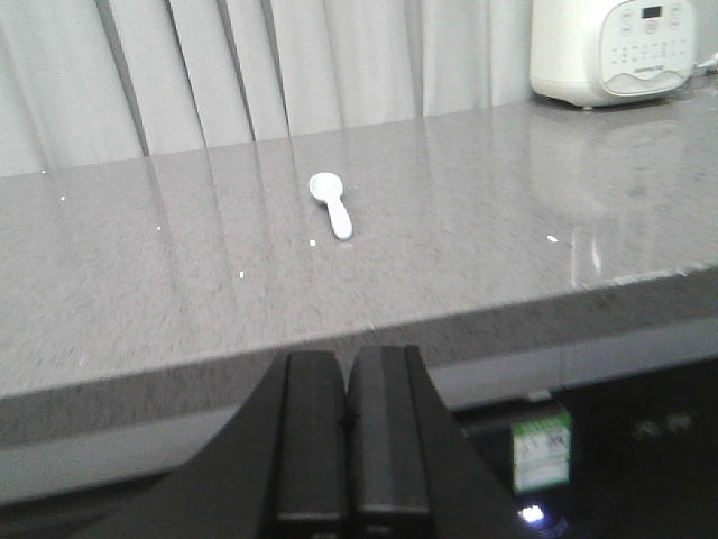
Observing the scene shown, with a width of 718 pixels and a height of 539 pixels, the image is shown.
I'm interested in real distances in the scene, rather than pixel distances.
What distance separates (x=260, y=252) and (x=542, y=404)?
0.263m

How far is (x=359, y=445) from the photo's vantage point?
87mm

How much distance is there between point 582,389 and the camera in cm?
42.1

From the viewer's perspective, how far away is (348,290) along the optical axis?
41.1cm

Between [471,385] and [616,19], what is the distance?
2.015ft

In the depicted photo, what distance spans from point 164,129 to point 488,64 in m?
0.562

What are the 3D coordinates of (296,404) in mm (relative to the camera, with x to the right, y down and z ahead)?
(-8, 28, 98)

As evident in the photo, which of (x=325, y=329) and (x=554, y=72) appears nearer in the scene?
(x=325, y=329)

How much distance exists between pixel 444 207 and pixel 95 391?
34.8 centimetres

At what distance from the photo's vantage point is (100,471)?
38.2 cm

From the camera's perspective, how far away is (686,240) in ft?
1.366

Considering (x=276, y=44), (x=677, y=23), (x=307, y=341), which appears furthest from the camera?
(x=276, y=44)

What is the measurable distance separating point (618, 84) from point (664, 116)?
0.262 feet

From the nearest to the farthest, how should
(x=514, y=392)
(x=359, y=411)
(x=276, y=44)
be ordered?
(x=359, y=411) < (x=514, y=392) < (x=276, y=44)

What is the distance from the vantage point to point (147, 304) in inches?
16.98

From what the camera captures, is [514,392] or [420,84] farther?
[420,84]

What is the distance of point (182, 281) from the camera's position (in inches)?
18.17

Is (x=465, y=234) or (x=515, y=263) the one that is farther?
(x=465, y=234)

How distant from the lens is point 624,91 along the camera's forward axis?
2.616 feet

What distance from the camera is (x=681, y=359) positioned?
0.423m

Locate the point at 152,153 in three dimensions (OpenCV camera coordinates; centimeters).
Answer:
(-32.4, -15.8, 93.8)

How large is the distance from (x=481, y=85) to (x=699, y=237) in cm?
61.7

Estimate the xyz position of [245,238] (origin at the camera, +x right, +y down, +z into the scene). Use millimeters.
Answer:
(-96, -8, 536)
